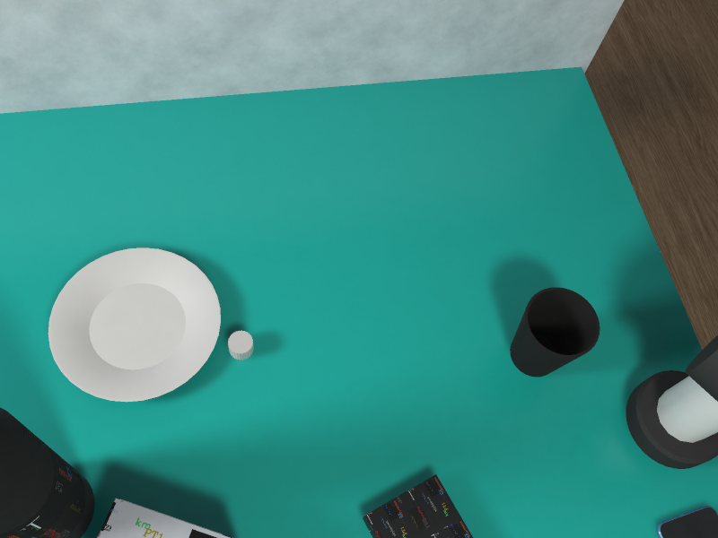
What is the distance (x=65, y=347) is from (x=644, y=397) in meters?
0.66

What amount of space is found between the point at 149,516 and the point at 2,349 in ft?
0.93

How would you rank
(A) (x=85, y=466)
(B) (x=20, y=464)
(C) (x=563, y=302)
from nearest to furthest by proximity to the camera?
(B) (x=20, y=464) < (A) (x=85, y=466) < (C) (x=563, y=302)

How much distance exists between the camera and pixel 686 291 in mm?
1852

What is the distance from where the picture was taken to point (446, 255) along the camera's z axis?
930 millimetres

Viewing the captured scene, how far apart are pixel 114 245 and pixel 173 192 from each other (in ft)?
0.34

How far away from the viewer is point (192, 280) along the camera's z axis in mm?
862

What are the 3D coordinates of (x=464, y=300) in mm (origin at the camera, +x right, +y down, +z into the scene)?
(132, 40, 902)

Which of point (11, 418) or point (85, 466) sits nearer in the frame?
point (11, 418)

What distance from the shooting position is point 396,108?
3.387 ft

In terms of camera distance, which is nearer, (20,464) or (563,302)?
(20,464)

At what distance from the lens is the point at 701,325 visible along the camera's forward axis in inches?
71.28

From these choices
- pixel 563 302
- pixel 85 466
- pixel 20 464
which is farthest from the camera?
pixel 563 302

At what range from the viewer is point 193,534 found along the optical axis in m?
0.68

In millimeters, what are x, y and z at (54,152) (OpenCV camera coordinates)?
(-398, -152, 940)

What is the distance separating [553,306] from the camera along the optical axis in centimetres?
83.5

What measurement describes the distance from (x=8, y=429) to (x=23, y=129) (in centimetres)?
54.4

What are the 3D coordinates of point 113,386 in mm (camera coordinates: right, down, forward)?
(-270, 130, 794)

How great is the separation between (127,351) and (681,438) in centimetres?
63.2

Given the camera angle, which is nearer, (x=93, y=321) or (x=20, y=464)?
(x=20, y=464)

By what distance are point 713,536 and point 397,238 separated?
1.633 ft

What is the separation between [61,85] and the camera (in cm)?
93.6

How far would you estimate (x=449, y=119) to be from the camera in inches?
40.67
